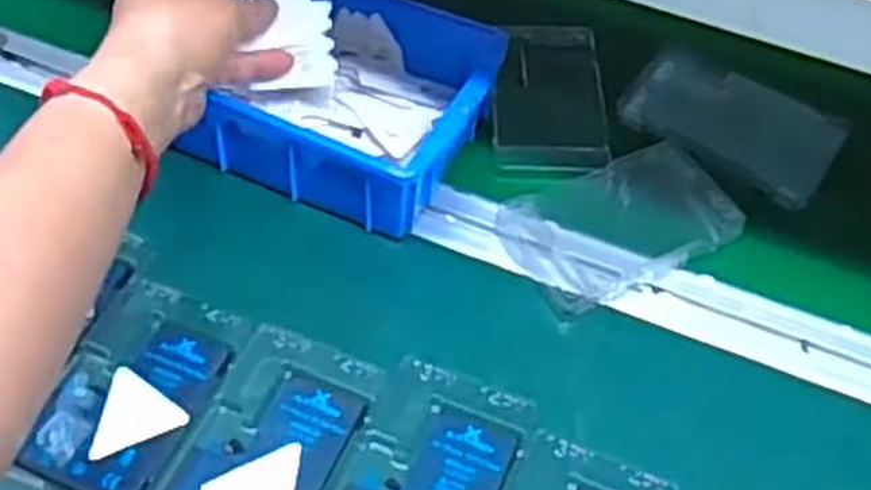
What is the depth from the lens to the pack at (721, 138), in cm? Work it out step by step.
Opposite edges: (634, 78), (827, 172)
Physical span parallel to the image plane ≈ 13.6 cm
Span in the image = √((827 - 634)² + (172 - 78)²) = 215 px
Focal length ≈ 1030 px
Depth = focal length · physical span / span in the image = 1030 · 13.6 / 215 = 65.2 cm
